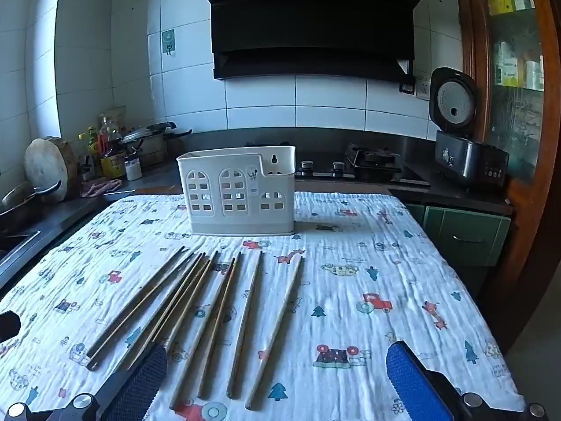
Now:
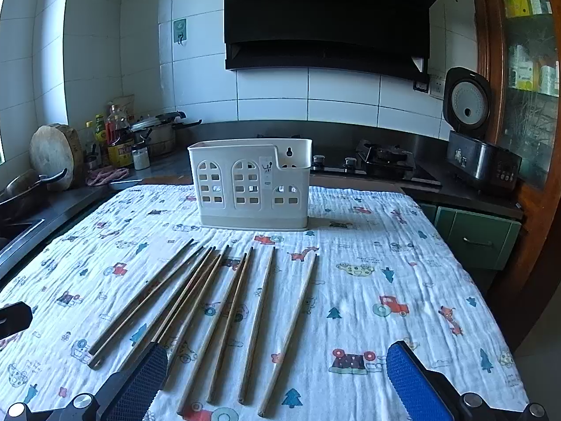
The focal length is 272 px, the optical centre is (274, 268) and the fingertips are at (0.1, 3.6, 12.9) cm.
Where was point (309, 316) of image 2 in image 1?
[294, 315]
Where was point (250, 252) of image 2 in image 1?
[238, 257]
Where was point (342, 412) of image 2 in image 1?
[326, 405]
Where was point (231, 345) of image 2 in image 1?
[220, 344]
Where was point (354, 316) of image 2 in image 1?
[338, 314]
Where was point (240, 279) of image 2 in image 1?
[228, 282]
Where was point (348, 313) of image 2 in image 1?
[332, 311]
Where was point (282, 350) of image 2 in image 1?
[267, 347]
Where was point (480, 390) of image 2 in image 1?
[465, 381]
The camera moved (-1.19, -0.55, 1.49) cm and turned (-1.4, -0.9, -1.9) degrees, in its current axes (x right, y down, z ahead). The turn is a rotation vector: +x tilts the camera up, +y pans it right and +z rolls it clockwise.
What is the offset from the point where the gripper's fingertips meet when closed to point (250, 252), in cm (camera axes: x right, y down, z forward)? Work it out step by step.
Same point in image 1: (238, 257)
Lens distortion: small
Corrected for the turn = (238, 257) rotated by (1.4, 0.9, 1.9) degrees = (243, 249)
Shift in x = 243 - 250 = -7 px, too small to triangulate
Depth by eye ≈ 37.9 cm
Right of the camera = (x - centre x) * depth / focal length = (250 - 274) * 37.9 / 272 = -3.3 cm
Down from the camera = (y - centre y) * depth / focal length = (252 - 268) * 37.9 / 272 = -2.2 cm
Offset = (right, down, depth) - fingertips = (-3.3, -2.2, 37.9) - (0.1, 3.6, 12.9) = (-3.4, -5.8, 25.0) cm
Between the fingers? no
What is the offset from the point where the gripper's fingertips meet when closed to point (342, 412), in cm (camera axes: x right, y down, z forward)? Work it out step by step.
Same point in image 1: (326, 405)
Lens distortion: too large to triangulate
Depth by eye ≈ 19.4 cm
Right of the camera ≈ 5.6 cm
Down from the camera ≈ 11.7 cm
Offset = (right, down, depth) - fingertips = (5.6, 11.7, 19.4) - (0.1, 3.6, 12.9) = (5.5, 8.1, 6.5) cm
Between the fingers? no
